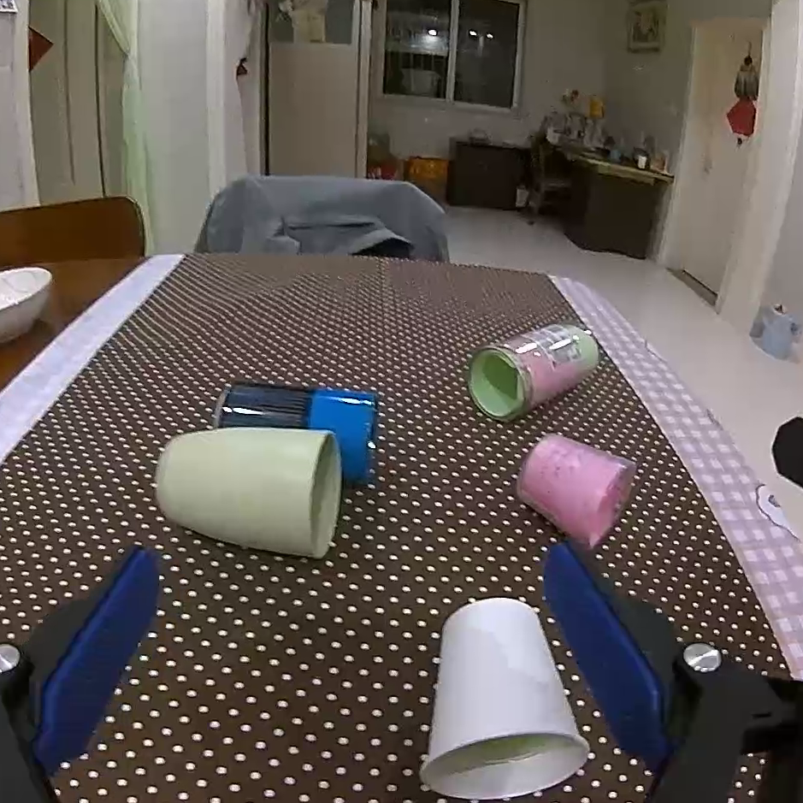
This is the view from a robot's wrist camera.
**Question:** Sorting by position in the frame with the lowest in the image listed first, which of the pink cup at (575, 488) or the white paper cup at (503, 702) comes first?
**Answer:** the white paper cup

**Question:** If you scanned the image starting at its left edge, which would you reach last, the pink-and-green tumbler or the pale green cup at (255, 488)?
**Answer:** the pink-and-green tumbler

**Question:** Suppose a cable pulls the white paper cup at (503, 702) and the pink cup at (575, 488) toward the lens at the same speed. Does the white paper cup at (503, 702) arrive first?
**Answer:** yes

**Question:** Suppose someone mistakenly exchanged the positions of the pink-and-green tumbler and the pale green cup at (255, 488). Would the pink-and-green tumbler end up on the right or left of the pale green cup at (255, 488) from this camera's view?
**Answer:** left

